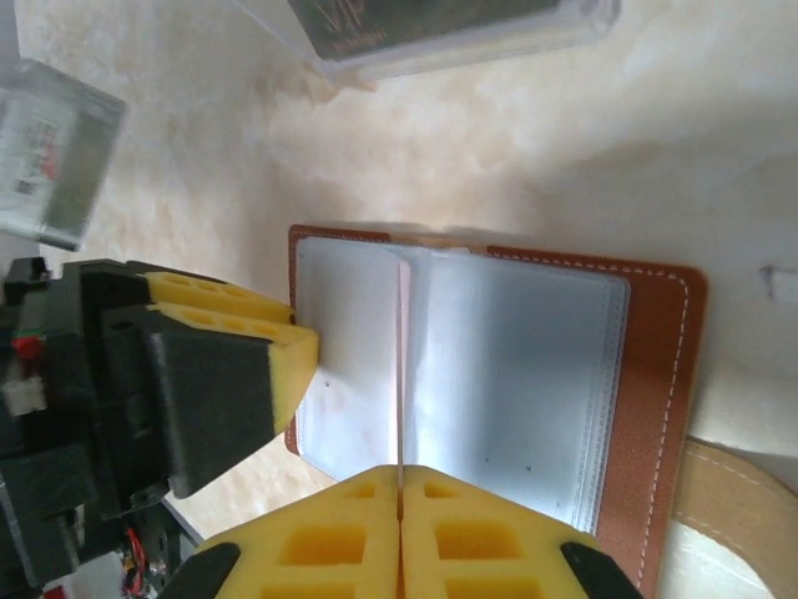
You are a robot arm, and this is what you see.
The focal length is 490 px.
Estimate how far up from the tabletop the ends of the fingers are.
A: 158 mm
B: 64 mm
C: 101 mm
B
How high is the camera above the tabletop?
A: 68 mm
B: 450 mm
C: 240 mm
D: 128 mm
D
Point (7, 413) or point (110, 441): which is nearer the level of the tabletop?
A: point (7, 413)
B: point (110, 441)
B
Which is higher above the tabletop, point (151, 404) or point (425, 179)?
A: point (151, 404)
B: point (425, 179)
A
